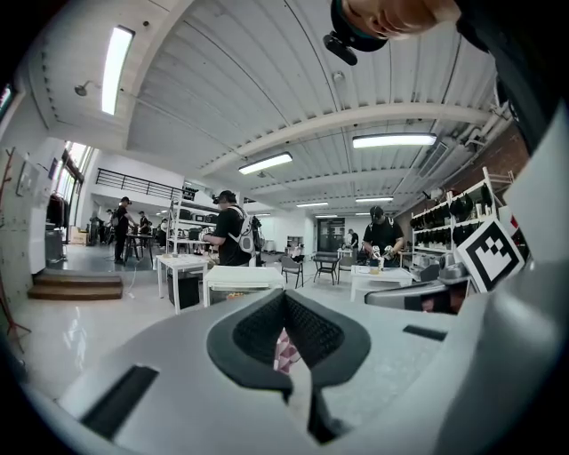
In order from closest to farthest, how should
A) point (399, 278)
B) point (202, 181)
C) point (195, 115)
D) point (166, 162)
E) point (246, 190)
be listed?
point (399, 278) → point (195, 115) → point (166, 162) → point (202, 181) → point (246, 190)

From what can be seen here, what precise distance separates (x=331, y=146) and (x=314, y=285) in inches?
128.84

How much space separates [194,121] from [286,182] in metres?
2.959

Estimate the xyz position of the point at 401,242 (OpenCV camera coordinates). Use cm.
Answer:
(163.7, 23.8, 149.3)

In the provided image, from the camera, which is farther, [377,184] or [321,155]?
[377,184]

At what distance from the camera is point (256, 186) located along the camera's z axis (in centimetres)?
441.2

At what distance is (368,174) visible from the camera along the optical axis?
2.972 meters

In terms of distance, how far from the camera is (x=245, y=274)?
70.8 centimetres

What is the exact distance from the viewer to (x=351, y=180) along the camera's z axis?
327.9 cm

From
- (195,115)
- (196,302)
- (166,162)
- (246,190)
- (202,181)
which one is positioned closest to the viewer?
(195,115)

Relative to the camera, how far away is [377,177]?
288.4 centimetres

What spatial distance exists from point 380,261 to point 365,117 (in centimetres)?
189.9

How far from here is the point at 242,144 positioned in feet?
7.451

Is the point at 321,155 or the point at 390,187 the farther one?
the point at 390,187

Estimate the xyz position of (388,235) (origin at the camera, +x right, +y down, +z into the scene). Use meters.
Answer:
(1.504, 0.144, 1.632)

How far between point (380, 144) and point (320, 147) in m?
1.120

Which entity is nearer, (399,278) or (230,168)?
(399,278)

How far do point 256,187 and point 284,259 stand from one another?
274.3cm

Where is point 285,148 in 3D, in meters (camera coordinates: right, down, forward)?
(0.047, -1.505, 2.418)

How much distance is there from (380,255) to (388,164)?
7.610 ft

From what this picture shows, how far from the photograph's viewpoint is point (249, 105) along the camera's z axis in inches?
55.56

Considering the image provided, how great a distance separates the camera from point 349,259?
130.24 inches

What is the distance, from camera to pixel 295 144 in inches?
89.64
